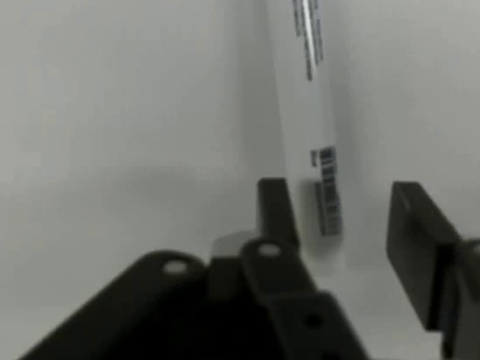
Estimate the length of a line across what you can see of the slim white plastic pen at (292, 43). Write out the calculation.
True span ≈ 1.4 cm
Edges: (272, 46), (322, 40)
Span in pixels = √((322 − 272)² + (46 − 40)²) = 50 px
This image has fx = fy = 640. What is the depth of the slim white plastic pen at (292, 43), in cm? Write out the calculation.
Distance from the camera = focal length × true span ÷ span in pixels = 640 × 1.4 ÷ 50 = 17.9 cm
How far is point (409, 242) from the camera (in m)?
0.154
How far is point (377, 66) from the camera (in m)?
0.194
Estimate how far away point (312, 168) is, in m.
0.187
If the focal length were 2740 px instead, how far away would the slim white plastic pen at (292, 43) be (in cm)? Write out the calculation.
Distance from the camera = focal length × true span ÷ span in pixels = 2740 × 1.4 ÷ 50 = 76.7 cm
